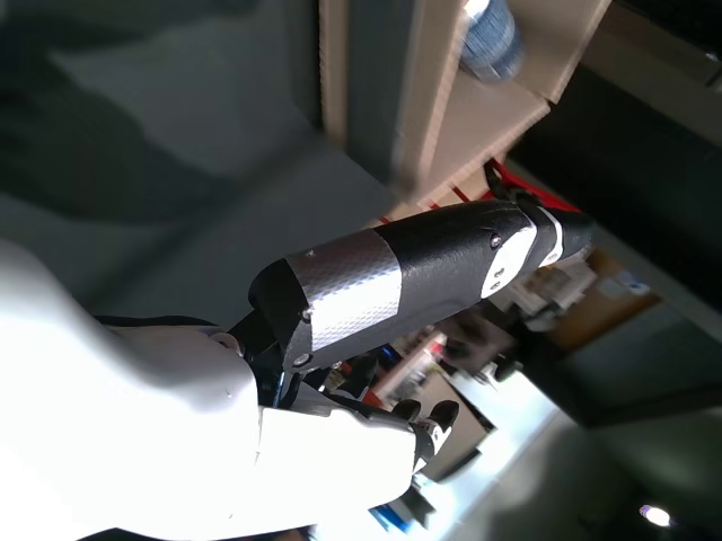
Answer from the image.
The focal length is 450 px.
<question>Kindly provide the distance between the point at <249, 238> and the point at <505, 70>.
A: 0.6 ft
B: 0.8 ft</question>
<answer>B</answer>
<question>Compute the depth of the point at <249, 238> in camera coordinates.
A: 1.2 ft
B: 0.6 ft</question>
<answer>A</answer>
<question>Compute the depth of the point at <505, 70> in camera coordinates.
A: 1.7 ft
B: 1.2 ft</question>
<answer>B</answer>
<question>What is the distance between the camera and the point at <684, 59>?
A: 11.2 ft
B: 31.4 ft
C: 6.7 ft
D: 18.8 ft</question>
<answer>C</answer>
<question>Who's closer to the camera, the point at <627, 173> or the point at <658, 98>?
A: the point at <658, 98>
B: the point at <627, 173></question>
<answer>A</answer>
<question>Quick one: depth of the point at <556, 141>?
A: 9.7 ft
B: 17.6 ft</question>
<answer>A</answer>
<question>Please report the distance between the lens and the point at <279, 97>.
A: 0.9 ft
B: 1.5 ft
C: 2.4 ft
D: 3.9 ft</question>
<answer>A</answer>
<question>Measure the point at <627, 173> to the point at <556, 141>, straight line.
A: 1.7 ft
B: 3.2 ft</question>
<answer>A</answer>
